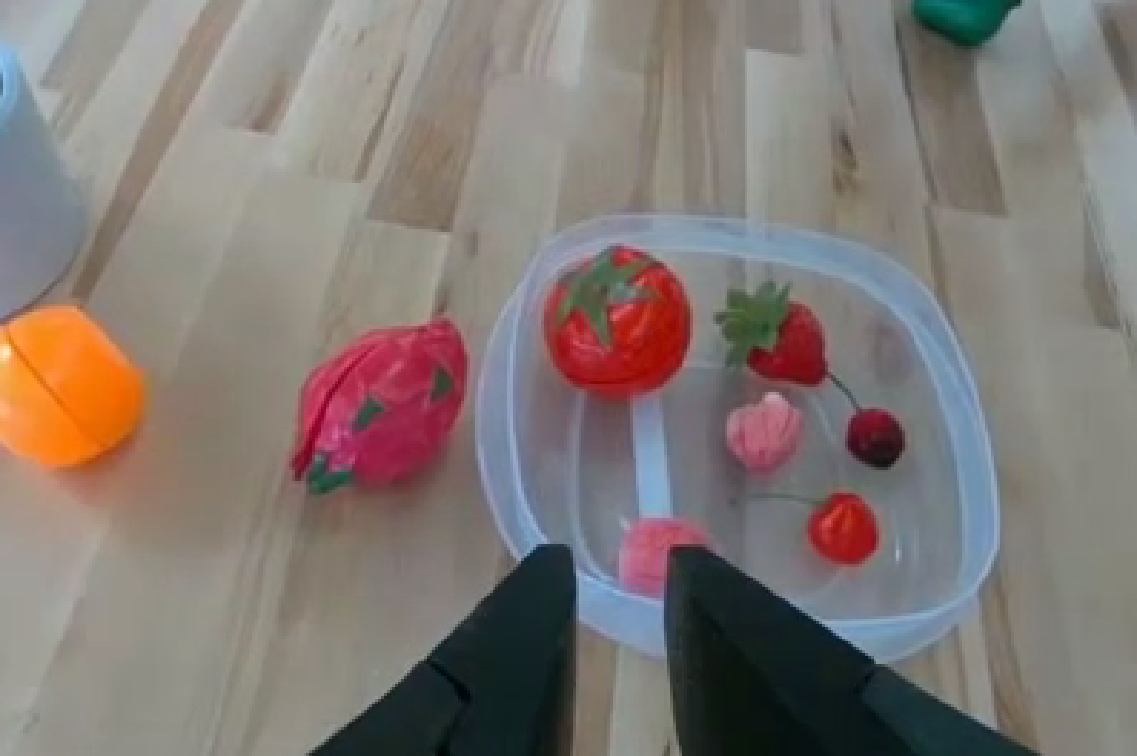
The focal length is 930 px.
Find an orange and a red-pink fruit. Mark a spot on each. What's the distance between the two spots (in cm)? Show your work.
Orange: pixel (52, 385), depth ≈ 29.9 cm
Red-pink fruit: pixel (385, 402), depth ≈ 31.1 cm
Offset across the image ≈ 10.6 cm
Depth offset = 31.1 - 29.9 = 1.2 cm
Total distance = √(offset across the image² + depth offset²) = √(10.6² + 1.2²) = 10.7 cm
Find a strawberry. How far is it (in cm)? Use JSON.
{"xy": [780, 339], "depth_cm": 36.4}
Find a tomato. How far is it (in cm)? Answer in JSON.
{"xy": [614, 316], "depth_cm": 32.9}
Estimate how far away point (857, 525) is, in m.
0.326
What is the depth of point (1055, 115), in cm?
51.1
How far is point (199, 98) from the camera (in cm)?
44.5
